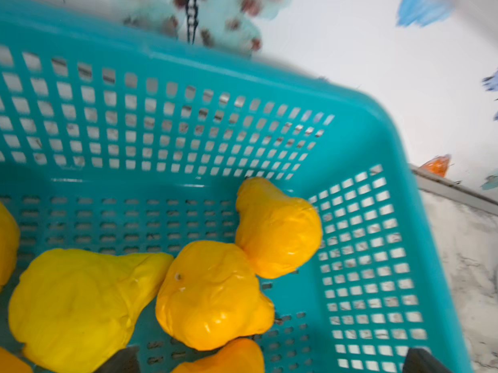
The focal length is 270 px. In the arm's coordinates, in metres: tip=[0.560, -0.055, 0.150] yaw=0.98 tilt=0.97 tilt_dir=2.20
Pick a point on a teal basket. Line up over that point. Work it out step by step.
Teal basket: at (114, 128)
Going straight down, the gripper lands at: (209, 350)
Error right in the picture ≈ -0.072 m
Error up in the picture ≈ 0.119 m
Picture right, in the arm's axes = (cos(yaw), sin(yaw)) = (cos(0.98), sin(0.98)) = (0.557, 0.830)
Picture up, in the arm's axes = (-sin(yaw), cos(yaw)) = (-0.830, 0.557)
Move = error right × picture right + error up × picture up = -0.072 × (0.557, 0.830) + 0.119 × (-0.830, 0.557) = (-0.139, 0.007) m
New position = tip + move = (0.560, -0.055) + (-0.139, 0.007) = (0.421, -0.048) m
Distance to move = √((-0.139)² + 0.007²) = 0.139 m
Lined up before the move (within 0.02 m)? 0.139 ≥ 0.02, so no
